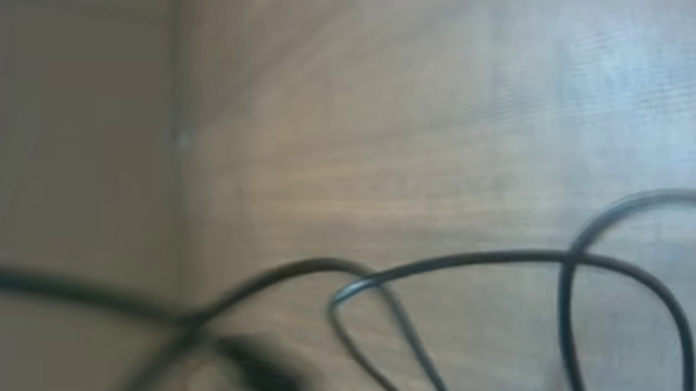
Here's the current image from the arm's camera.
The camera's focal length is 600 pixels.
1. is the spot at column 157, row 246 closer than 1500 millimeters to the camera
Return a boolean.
True
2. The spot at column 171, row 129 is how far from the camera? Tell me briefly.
808 millimeters from the camera.
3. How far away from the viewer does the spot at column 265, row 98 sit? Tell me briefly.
About 513 millimeters from the camera.
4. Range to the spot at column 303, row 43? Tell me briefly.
Depth: 441 millimeters.
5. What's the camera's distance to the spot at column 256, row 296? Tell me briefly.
I'd estimate 554 millimeters.
